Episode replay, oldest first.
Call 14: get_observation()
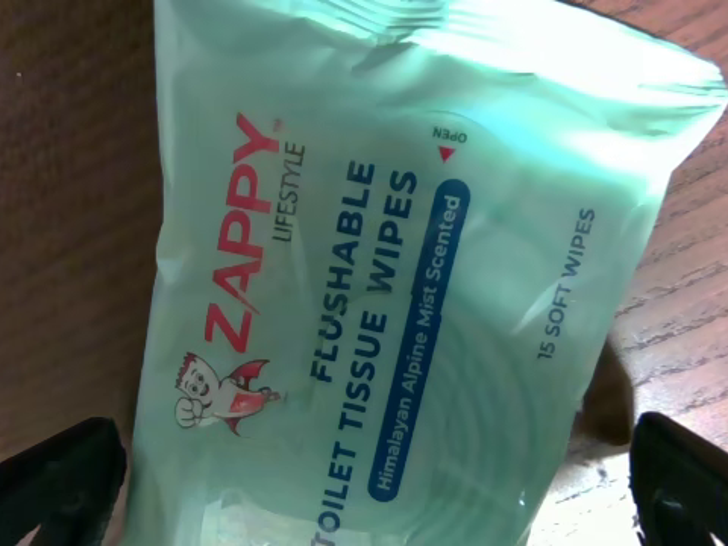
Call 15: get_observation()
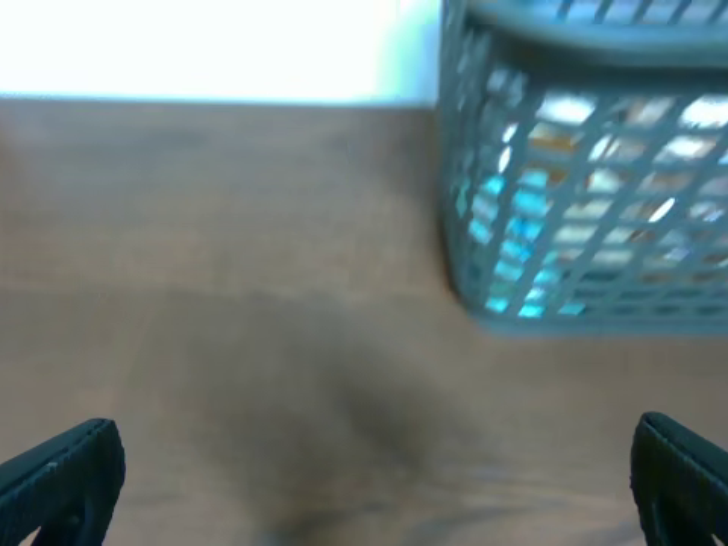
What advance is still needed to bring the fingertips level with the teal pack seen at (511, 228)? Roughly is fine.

24cm

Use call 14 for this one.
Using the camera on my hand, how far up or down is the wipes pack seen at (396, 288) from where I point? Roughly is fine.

4cm up

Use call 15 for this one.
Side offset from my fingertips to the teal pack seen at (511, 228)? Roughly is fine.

10cm right

